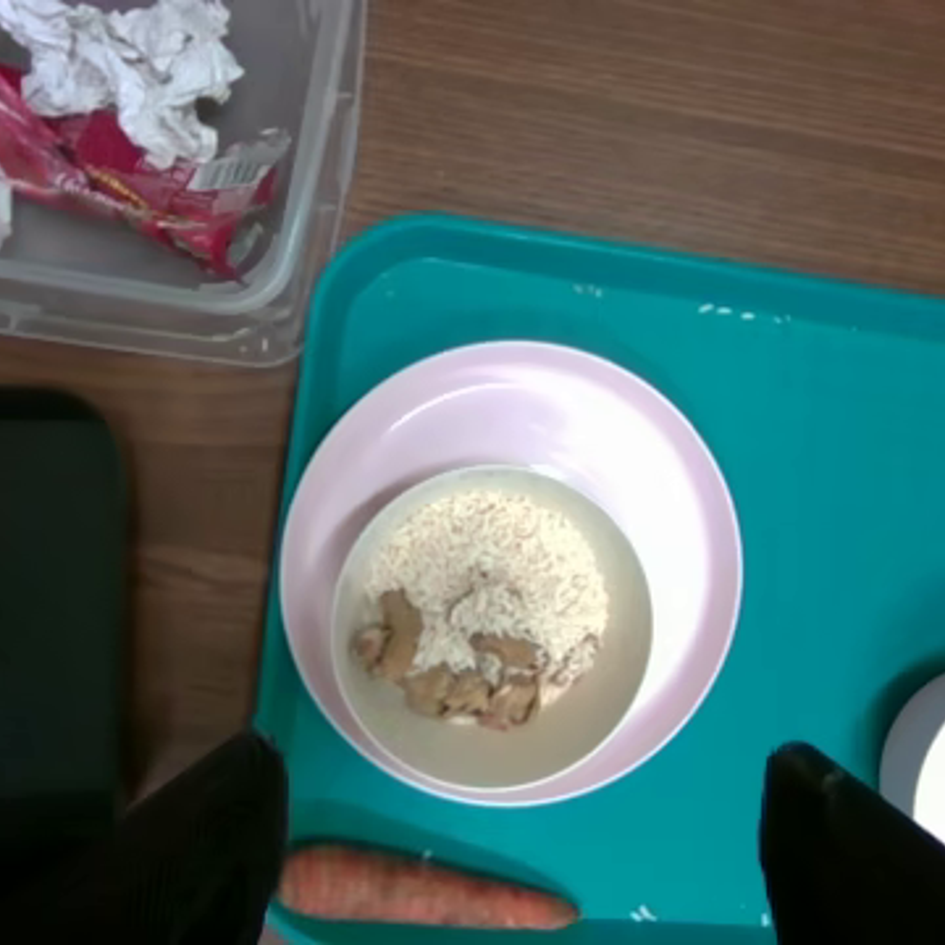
Relative to my fingers, the scrap bowl @ (492,631) is on my left.
The left-right offset of the teal tray @ (870,395) with respect to the end effector is 6.1 inches to the right.
